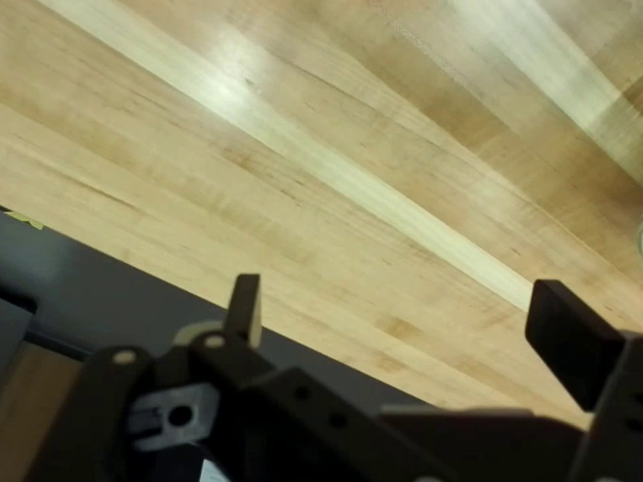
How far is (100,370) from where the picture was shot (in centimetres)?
9.8

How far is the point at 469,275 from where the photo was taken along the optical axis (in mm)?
404

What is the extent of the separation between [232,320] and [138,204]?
0.270 metres

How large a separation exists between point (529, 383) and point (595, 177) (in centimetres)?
27.7

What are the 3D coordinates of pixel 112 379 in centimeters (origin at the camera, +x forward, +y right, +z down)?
(9.6, -4.1, 2.7)

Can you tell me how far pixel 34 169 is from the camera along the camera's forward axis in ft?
1.128

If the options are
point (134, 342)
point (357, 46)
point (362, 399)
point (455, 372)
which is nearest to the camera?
point (357, 46)

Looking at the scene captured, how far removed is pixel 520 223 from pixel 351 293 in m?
0.149

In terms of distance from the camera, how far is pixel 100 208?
0.368 m

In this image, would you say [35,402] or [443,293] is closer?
[443,293]

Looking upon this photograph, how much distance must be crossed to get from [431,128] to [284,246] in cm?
14.8

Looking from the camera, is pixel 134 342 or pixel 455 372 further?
pixel 134 342

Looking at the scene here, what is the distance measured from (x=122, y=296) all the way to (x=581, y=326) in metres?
2.222

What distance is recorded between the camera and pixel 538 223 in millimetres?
360

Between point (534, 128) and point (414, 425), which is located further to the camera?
point (534, 128)

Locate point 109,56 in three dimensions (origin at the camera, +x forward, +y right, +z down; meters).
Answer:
(0.279, -0.122, -0.106)

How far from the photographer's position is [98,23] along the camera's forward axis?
10.44 inches

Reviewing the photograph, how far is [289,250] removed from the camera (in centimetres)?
39.2

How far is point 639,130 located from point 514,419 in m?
0.278

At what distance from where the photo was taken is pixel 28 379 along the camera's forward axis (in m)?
2.458

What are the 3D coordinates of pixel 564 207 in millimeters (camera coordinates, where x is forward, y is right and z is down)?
(349, 170, -24)

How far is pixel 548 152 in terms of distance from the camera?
316 millimetres

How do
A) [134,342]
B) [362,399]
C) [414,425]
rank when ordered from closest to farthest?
[414,425], [134,342], [362,399]
